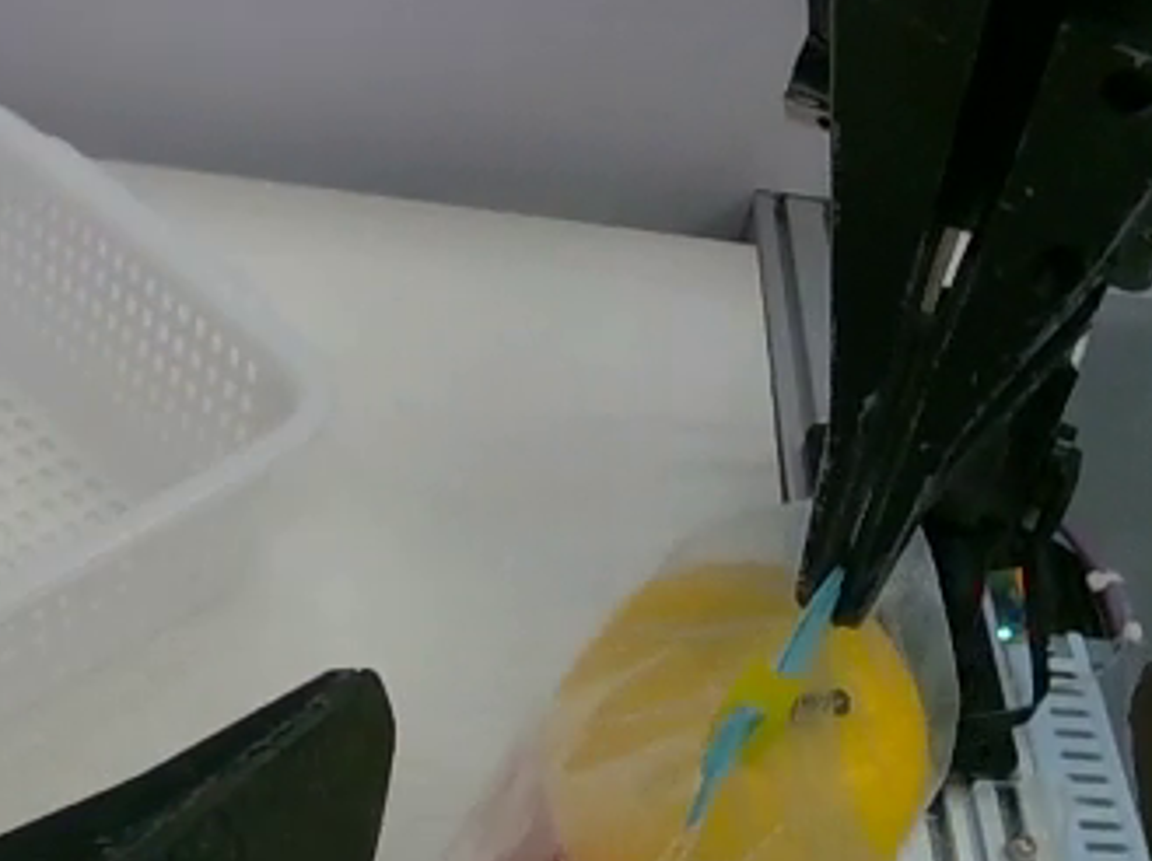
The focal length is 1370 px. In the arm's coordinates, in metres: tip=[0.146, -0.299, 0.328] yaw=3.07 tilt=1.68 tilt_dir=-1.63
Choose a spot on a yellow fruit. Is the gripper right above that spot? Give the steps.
Yellow fruit: pixel (842, 778)
Spot straight below the gripper: below the picture
Error right in the picture ≈ 0.030 m
Error up in the picture ≈ 0.057 m
Picture right, in the arm's axes = (cos(yaw), sin(yaw)) = (cos(3.07), sin(3.07)) = (-0.997, 0.072)
Picture up, in the arm's axes = (-sin(yaw), cos(yaw)) = (-0.072, -0.997)
Move = error right × picture right + error up × picture up = 0.030 × (-0.997, 0.072) + 0.057 × (-0.072, -0.997) = (-0.034, -0.055) m
Goal = tip + move = (0.146, -0.299) + (-0.034, -0.055) = (0.112, -0.354) m
Length of the move = √((-0.034)² + (-0.055)²) = 0.065 m
Lined up (within 0.02 m)? 0.065 ≥ 0.02, so no
